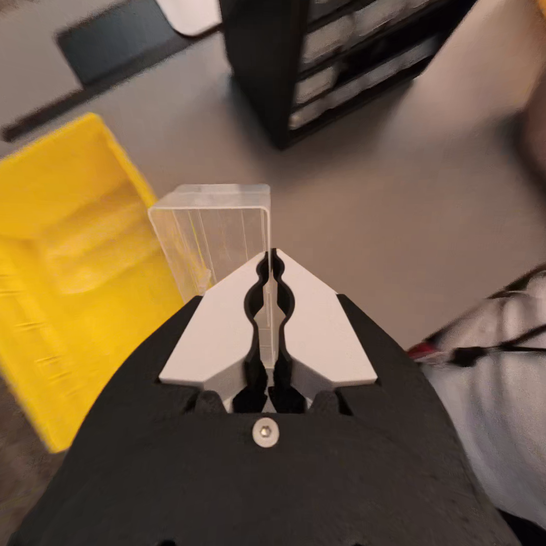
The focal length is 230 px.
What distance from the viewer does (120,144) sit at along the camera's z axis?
1.140ft

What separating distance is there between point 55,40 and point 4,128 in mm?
157

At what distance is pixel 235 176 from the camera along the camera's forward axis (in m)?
0.35

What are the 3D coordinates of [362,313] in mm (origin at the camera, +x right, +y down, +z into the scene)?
(34, 15, 86)

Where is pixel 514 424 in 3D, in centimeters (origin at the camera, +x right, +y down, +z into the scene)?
(32.6, 20.5, 31.0)

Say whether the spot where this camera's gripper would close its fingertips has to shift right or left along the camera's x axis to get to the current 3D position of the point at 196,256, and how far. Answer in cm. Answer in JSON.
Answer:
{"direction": "left", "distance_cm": 5.5}

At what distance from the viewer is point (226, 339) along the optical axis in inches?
3.01

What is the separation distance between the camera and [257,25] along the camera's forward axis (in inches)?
8.63

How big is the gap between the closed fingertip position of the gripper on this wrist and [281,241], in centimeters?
19.8

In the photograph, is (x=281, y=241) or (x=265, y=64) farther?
(x=281, y=241)

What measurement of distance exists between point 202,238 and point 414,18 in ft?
1.09

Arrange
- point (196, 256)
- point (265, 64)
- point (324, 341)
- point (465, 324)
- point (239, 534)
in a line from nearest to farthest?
point (239, 534)
point (324, 341)
point (196, 256)
point (265, 64)
point (465, 324)

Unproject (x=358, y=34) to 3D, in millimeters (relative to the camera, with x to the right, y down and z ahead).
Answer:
(88, -243, 234)

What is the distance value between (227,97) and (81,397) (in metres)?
0.45

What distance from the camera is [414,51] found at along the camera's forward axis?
30.5 cm

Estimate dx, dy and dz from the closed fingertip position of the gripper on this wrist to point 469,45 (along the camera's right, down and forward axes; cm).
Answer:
(31.6, -35.2, 21.6)

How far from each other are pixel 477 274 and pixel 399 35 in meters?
0.35

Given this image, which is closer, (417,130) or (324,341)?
(324,341)

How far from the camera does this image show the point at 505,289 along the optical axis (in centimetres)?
37.4

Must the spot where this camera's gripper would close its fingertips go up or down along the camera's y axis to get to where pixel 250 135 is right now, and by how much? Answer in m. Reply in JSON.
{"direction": "up", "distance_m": 0.199}

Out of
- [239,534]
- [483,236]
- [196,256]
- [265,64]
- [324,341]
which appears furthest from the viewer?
[483,236]

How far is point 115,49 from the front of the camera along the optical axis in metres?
0.35

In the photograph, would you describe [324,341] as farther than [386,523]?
Yes

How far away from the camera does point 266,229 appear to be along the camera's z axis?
163 mm

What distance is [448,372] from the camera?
394 mm

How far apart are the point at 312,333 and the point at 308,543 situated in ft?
0.16

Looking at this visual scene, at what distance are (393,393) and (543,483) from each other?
1.447 ft
